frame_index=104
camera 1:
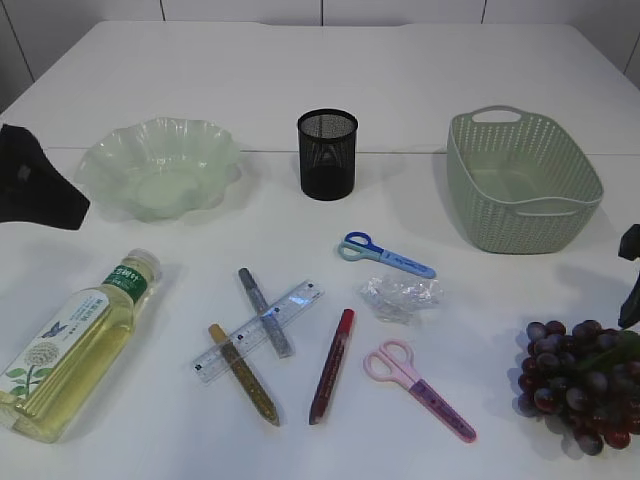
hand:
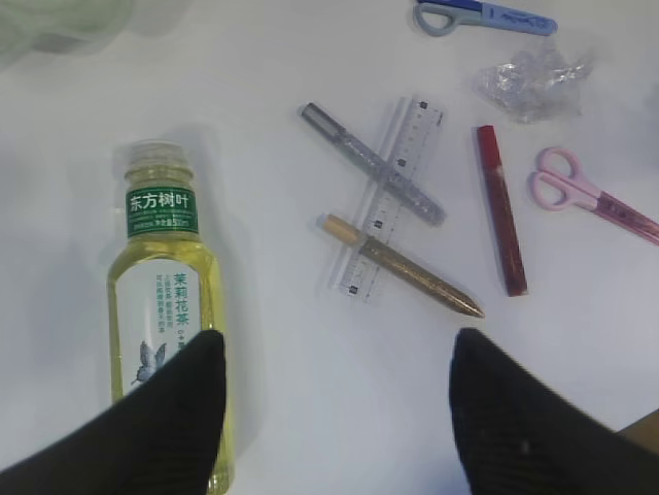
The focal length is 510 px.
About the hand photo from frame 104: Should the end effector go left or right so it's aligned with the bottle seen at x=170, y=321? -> Left.
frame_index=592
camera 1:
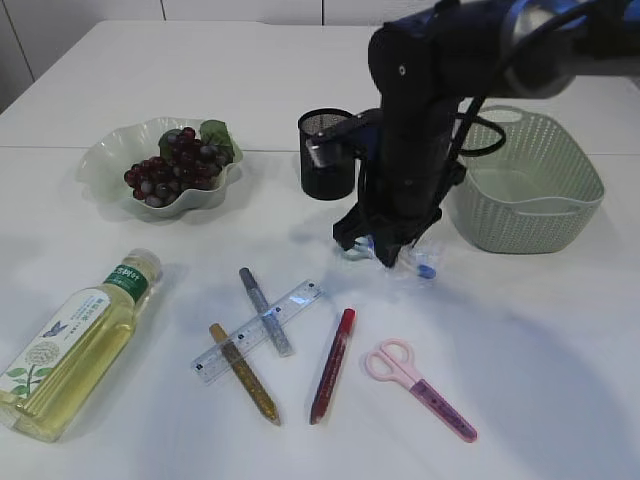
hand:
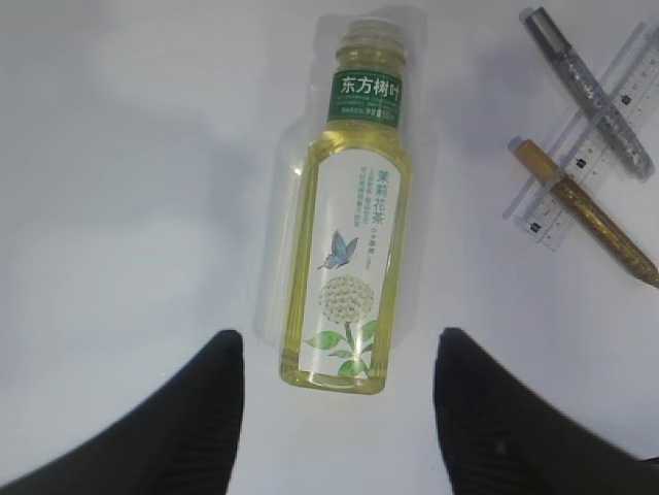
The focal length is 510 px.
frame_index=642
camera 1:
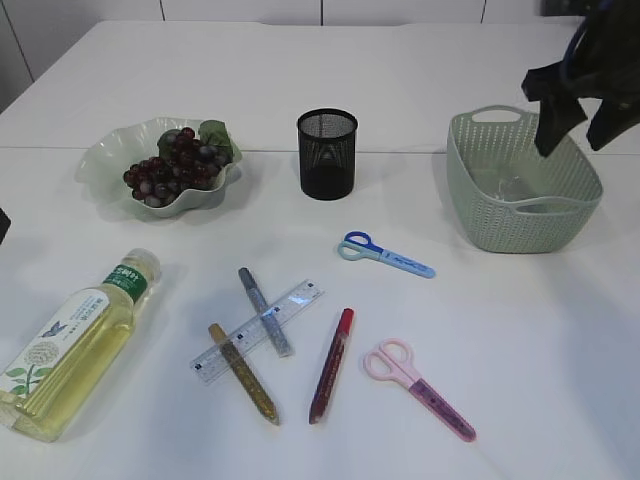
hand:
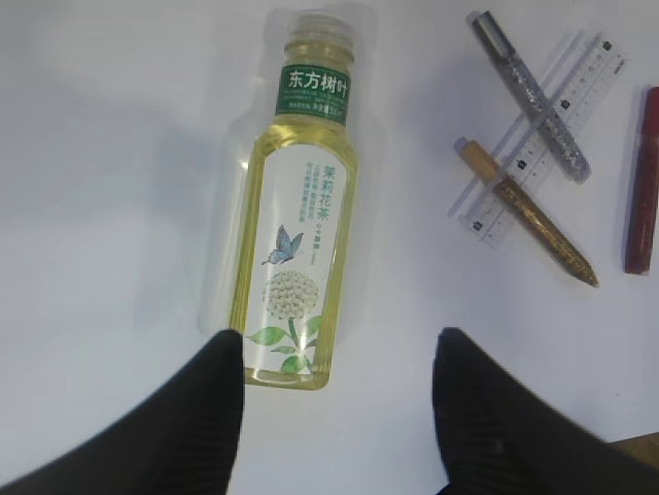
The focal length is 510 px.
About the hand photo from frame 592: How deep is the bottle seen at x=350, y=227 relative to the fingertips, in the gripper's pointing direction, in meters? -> 0.144 metres.
